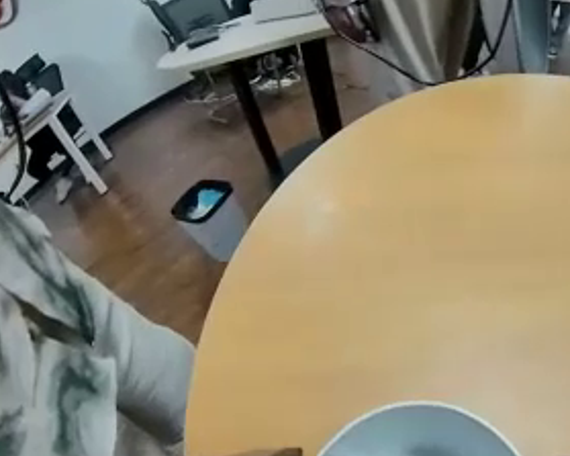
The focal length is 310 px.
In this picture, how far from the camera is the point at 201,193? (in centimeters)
140.5
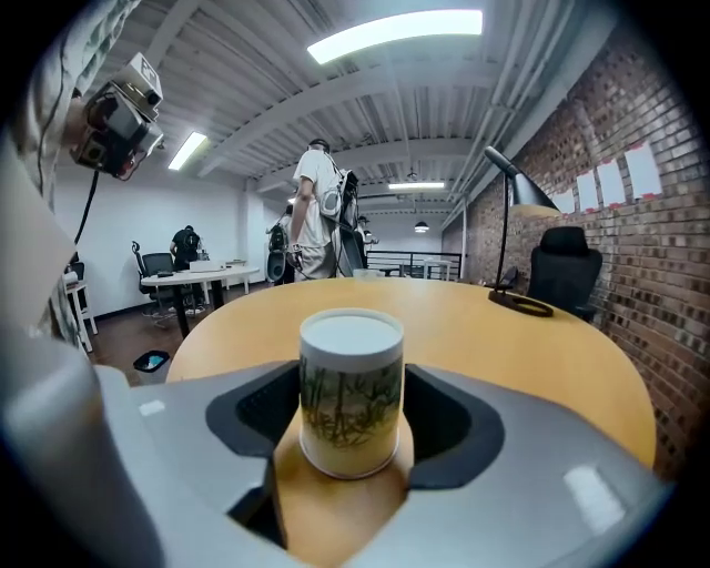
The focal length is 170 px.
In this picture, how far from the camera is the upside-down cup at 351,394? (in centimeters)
8.0
